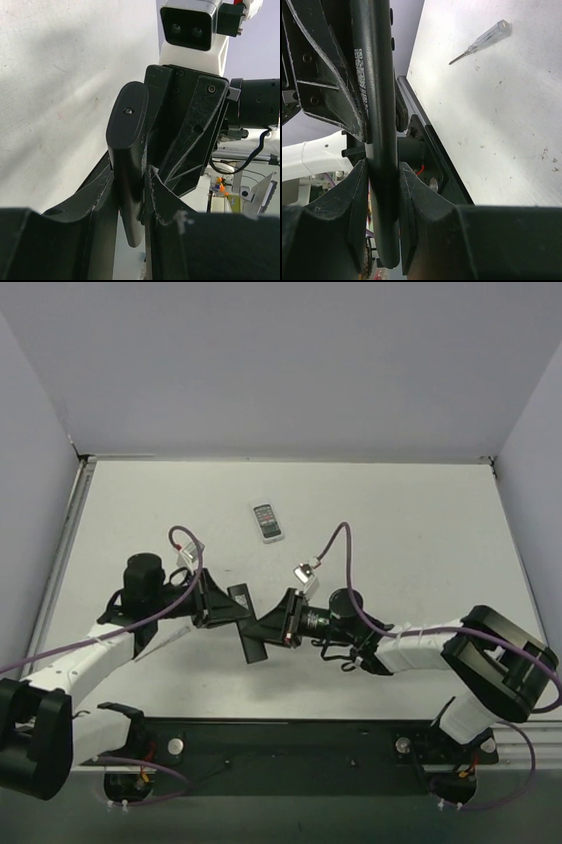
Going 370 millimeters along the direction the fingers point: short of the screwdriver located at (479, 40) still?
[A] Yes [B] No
B
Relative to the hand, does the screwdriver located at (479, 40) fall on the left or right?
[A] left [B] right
B
